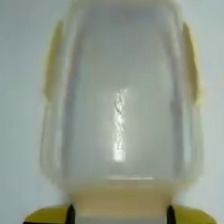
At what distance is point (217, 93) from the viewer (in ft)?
0.616

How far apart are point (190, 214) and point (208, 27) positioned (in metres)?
0.226

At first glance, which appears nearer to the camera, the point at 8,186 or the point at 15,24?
the point at 8,186

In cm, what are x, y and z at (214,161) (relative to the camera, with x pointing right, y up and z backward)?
(9.5, -4.6, -16.5)

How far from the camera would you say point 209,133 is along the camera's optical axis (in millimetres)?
174

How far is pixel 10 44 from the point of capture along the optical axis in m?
0.225

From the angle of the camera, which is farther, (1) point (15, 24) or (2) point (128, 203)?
(1) point (15, 24)

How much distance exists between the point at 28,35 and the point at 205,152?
24.6 centimetres

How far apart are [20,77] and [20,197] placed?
0.421 feet

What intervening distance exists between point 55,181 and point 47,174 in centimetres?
1.1

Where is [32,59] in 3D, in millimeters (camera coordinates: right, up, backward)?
(-93, 62, -213)

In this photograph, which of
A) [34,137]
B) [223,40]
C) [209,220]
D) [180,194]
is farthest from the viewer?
[223,40]

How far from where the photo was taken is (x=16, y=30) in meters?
0.234

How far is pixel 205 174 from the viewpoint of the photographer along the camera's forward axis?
0.162m

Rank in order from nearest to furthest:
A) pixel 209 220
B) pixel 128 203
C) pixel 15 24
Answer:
pixel 209 220 → pixel 128 203 → pixel 15 24

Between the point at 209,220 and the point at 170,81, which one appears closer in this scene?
the point at 209,220

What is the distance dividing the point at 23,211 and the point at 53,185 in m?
0.042

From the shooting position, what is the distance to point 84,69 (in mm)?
199

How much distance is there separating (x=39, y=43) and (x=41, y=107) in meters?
0.086

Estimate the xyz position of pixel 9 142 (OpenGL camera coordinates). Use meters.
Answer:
(-0.103, -0.030, -0.181)

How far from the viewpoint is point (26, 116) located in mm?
189

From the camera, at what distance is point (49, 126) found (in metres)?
0.183

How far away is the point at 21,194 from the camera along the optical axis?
163 millimetres
